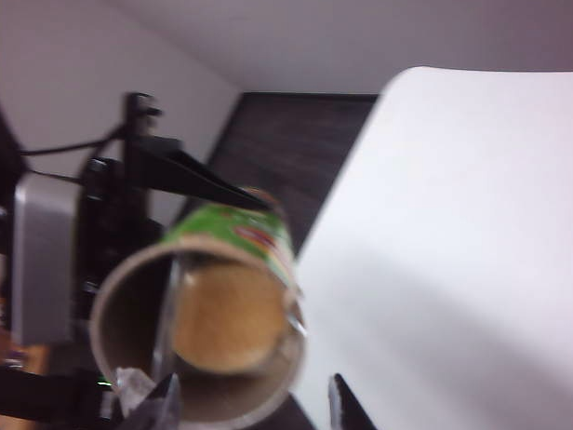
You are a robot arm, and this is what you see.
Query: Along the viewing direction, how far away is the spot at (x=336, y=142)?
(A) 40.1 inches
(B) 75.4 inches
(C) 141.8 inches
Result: B
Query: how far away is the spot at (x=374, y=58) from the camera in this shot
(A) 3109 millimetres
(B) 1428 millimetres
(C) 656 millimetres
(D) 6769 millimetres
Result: B
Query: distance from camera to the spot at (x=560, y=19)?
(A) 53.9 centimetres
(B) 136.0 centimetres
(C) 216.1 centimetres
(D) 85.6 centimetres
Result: D
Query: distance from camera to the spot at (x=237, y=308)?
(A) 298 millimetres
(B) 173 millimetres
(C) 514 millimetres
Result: B
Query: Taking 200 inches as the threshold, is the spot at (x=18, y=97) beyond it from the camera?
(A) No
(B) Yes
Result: A
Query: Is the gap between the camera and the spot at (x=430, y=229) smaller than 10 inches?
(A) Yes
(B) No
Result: B
